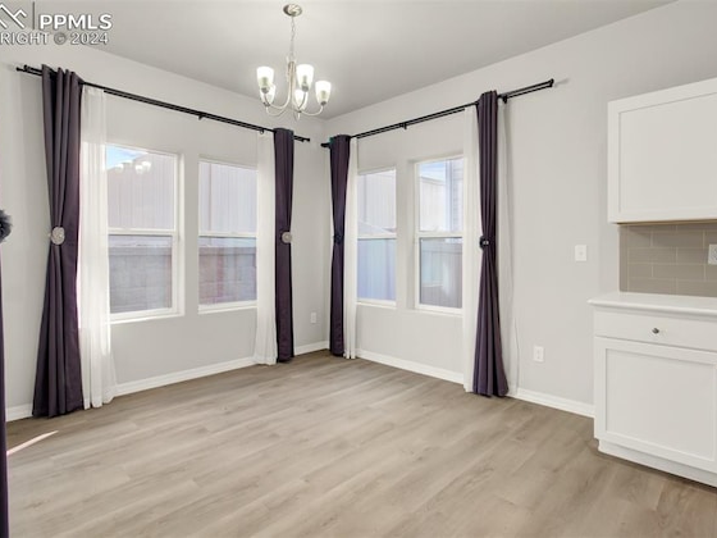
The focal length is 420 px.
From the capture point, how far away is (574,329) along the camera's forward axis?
3.23m

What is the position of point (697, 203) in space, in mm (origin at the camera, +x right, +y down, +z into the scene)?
(1916, -373, 2379)

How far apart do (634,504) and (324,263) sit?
3.85 meters

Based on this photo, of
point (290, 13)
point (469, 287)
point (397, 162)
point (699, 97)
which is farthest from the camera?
point (397, 162)

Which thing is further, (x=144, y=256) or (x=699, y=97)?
(x=144, y=256)

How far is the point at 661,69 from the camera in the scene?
2.81 metres

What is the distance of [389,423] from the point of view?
303 centimetres

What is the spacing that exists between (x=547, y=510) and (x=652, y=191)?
74.9 inches

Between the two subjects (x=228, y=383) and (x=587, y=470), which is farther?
(x=228, y=383)

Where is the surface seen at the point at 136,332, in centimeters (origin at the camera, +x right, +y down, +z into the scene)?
(-193, 55, 369)

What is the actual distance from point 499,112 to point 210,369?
3595mm

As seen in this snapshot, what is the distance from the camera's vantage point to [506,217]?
3553 millimetres

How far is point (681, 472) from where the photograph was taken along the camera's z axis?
228 cm

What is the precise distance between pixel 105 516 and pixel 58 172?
242 cm

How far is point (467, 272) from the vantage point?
12.2ft

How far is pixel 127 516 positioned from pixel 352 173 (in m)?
3.73

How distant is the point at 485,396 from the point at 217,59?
12.0ft

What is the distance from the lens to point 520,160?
3492mm

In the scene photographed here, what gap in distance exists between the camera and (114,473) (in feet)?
7.67

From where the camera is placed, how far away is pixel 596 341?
8.28ft

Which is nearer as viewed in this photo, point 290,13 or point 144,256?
point 290,13

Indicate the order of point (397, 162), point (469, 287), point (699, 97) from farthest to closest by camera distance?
point (397, 162)
point (469, 287)
point (699, 97)

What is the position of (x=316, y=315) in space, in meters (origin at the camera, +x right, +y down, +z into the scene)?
(-0.51, 0.57, 5.19)
